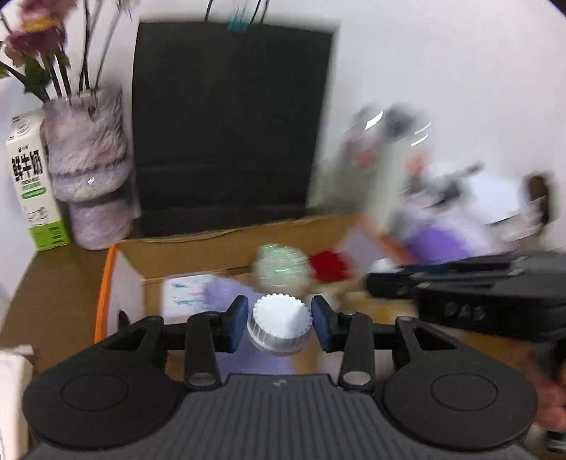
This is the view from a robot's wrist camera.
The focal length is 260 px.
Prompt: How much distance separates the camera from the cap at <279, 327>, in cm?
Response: It's about 13.0 centimeters away.

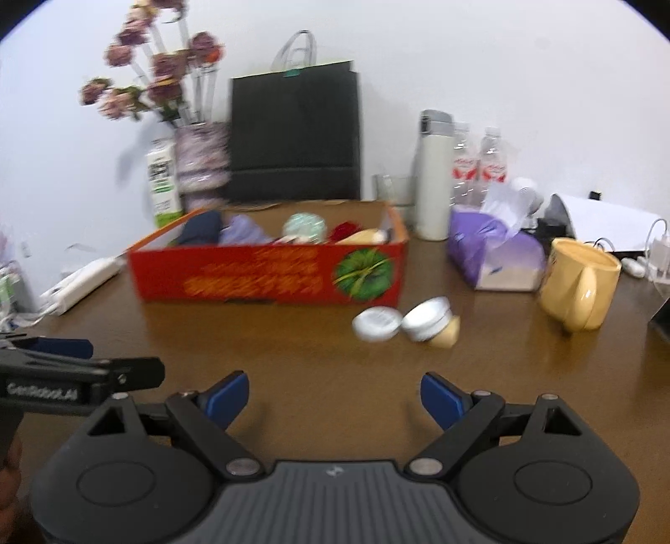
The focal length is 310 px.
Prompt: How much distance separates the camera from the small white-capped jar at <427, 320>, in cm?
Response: It's about 25.5 centimeters away.

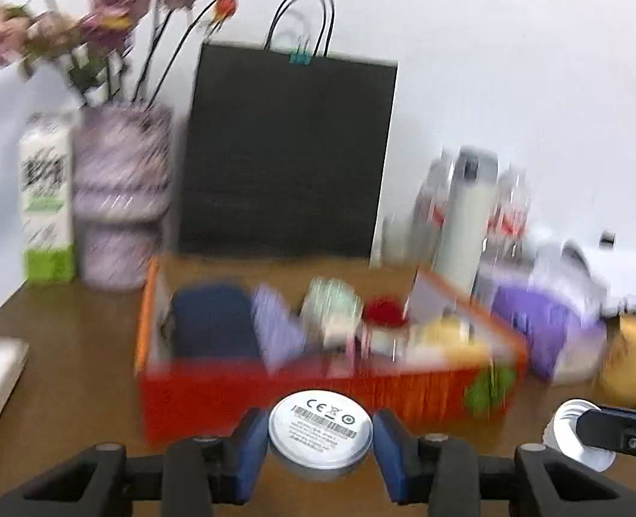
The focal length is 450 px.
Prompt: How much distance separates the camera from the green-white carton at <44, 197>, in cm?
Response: It's about 50.3 centimeters away.

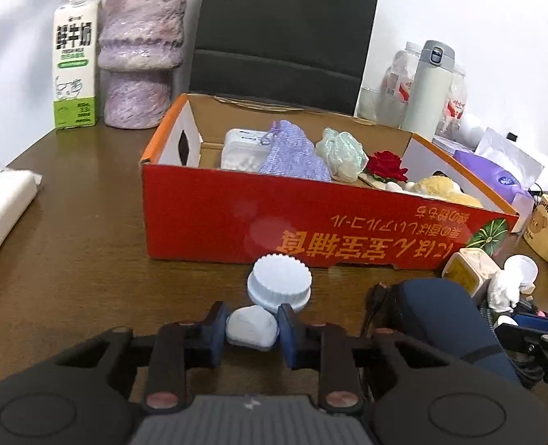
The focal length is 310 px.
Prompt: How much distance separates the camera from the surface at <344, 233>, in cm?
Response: It's about 20.2 centimeters away.

